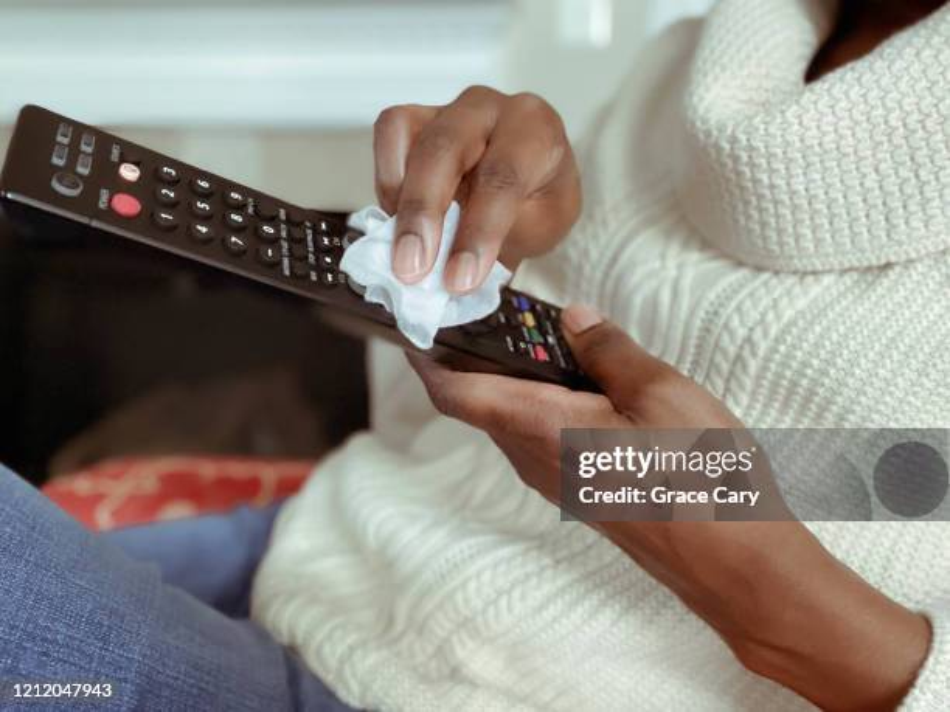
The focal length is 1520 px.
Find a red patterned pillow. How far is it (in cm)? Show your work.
Pixel: (171, 487)
Edge pixels: (50, 497), (311, 469)
Apparent size = sqrt((311 - 50)^2 + (497 - 469)^2) = 262 px
Physical size: about 23.4 cm
Depth = focal length * physical size / apparent size = 1520 * 23.4 / 262 = 135.8 cm
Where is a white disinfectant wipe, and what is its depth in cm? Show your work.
Pixel: (424, 293)
Edge pixels: (353, 244), (481, 317)
Apparent size = sqrt((481 - 353)^2 + (317 - 244)^2) = 147 px
Physical size: about 8.1 cm
Depth = focal length * physical size / apparent size = 1520 * 8.1 / 147 = 83.8 cm
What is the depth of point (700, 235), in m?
1.04
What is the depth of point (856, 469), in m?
0.92
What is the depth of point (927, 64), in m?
0.90
